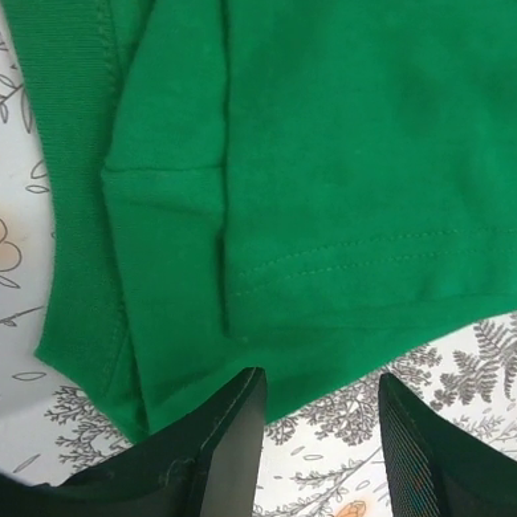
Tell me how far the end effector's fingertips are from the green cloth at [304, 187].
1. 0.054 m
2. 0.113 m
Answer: 1
